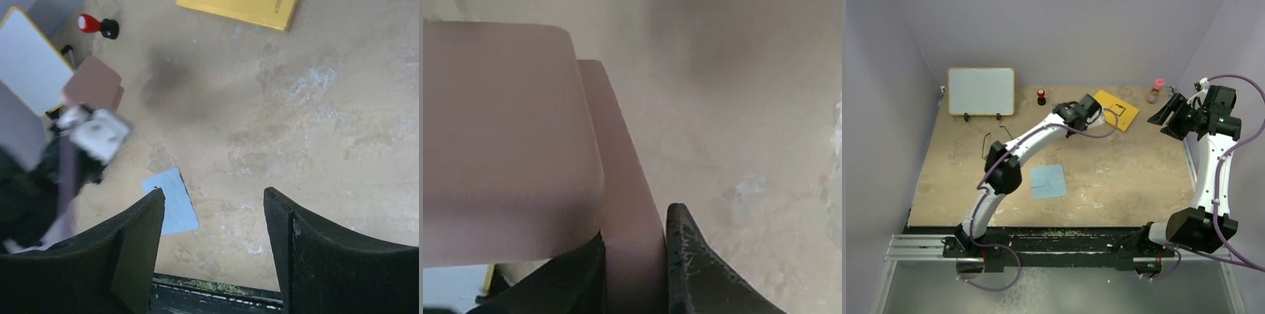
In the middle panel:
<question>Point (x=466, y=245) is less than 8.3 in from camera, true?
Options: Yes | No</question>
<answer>Yes</answer>
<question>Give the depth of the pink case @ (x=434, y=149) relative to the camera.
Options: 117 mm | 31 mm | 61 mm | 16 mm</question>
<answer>117 mm</answer>
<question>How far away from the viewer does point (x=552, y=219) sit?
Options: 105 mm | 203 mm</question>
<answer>105 mm</answer>
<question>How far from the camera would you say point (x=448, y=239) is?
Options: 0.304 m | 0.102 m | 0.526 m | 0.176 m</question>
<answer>0.102 m</answer>
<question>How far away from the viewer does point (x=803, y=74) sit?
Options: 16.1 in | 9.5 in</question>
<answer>9.5 in</answer>
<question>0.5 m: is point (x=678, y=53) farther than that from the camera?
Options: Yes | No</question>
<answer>No</answer>
